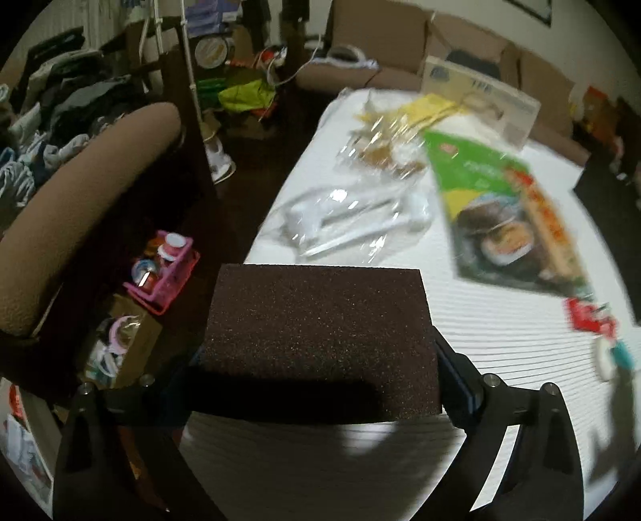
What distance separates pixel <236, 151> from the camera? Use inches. 44.7 in
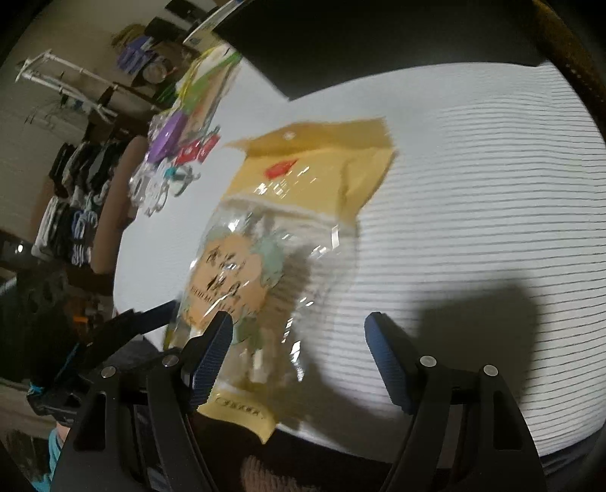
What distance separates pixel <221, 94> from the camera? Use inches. 14.1 in
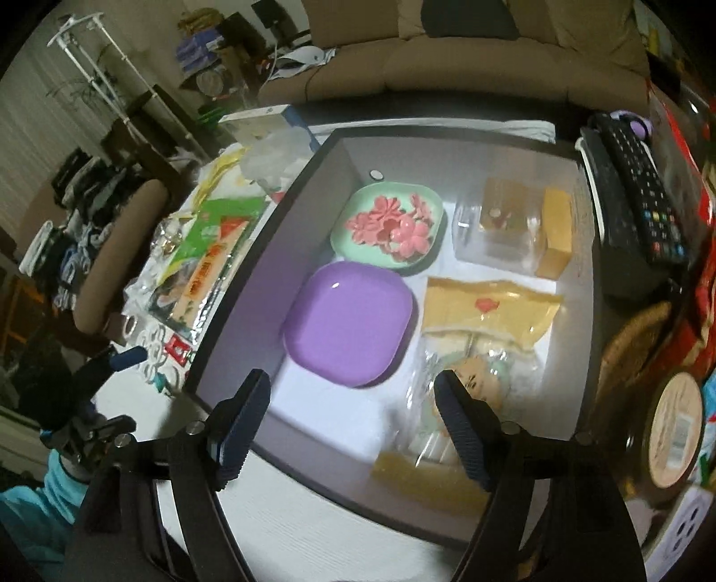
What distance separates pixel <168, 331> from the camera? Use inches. 16.2 in
